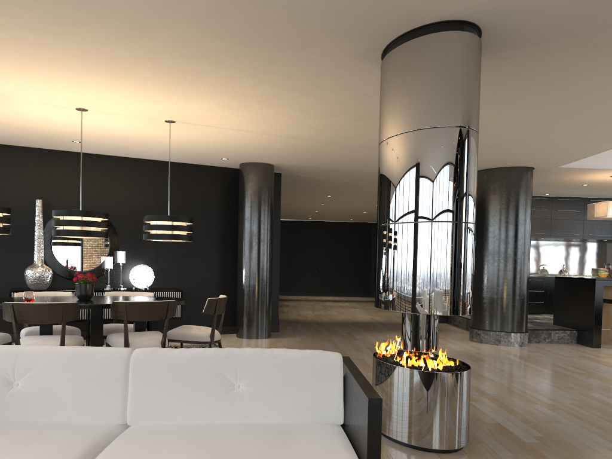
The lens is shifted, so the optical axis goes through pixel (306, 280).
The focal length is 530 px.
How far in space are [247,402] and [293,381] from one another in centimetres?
23

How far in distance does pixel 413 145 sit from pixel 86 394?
2418 mm

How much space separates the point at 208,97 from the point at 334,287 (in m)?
14.5

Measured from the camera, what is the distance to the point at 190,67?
419cm

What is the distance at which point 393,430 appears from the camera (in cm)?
356

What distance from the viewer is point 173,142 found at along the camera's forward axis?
22.6 feet

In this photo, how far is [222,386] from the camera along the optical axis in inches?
92.9

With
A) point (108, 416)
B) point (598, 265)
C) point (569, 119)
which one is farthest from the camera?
point (598, 265)

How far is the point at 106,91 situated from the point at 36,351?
330 centimetres

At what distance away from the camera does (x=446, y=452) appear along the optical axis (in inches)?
134

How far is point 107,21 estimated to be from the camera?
3.41 meters

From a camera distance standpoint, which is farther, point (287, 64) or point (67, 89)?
point (67, 89)

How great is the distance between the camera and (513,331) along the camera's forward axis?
8065 millimetres

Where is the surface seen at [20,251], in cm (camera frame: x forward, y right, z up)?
(736, -399, 40)

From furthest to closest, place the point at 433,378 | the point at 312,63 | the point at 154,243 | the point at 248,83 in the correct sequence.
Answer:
the point at 154,243, the point at 248,83, the point at 312,63, the point at 433,378

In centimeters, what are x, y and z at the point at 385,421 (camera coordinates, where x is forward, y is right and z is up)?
(364, 55, -98)

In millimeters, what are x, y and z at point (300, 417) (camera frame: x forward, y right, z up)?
(2364, -25, -616)

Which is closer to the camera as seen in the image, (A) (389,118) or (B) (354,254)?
(A) (389,118)

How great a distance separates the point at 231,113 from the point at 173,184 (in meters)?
3.08

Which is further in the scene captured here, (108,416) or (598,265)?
(598,265)

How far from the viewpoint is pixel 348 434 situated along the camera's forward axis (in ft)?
7.40

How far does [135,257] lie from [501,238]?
221 inches

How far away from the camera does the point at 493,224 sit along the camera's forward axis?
8.16m
